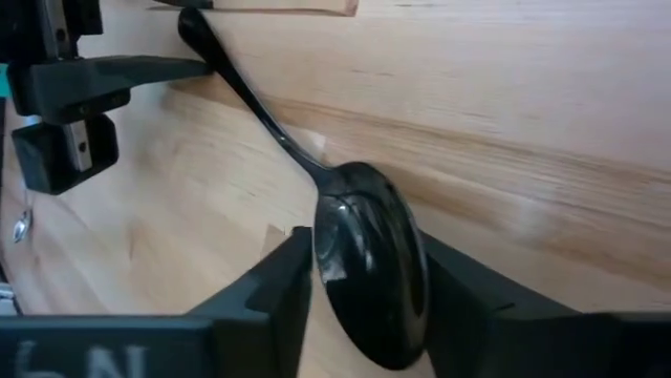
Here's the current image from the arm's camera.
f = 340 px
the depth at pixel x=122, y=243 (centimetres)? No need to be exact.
24 centimetres

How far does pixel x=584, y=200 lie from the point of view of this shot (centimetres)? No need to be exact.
8 centimetres

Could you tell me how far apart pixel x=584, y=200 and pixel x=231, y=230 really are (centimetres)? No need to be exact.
14 centimetres

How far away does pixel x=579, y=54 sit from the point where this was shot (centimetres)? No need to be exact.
8 centimetres

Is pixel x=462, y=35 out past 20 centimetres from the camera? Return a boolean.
false

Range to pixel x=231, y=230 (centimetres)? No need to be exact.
16 centimetres

